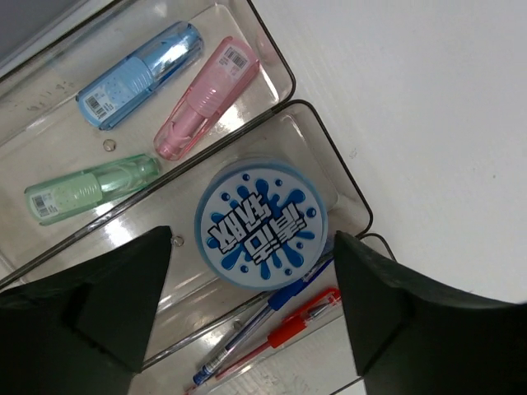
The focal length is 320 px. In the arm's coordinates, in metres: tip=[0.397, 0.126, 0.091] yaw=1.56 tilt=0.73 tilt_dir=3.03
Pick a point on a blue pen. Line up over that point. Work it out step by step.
Blue pen: at (282, 295)
Spot straight below the gripper: (250, 235)
Offset right in the image ≈ 0.026 m
Offset up in the image ≈ -0.063 m
Image right, in the arm's axes = (cos(yaw), sin(yaw)) = (cos(1.56), sin(1.56)) = (0.011, 1.000)
Image up, in the arm's axes = (-sin(yaw), cos(yaw)) = (-1.000, 0.011)
Move = offset right × image right + offset up × image up = 0.026 × (0.011, 1.000) + (-0.063) × (-1.000, 0.011) = (0.063, 0.025) m
Goal = tip + move = (0.397, 0.126) + (0.063, 0.025) = (0.460, 0.151) m
Distance to move = √(0.063² + 0.025²) = 0.068 m
Lined up to begin with (within 0.02 m)? 0.068 ≥ 0.02, so no
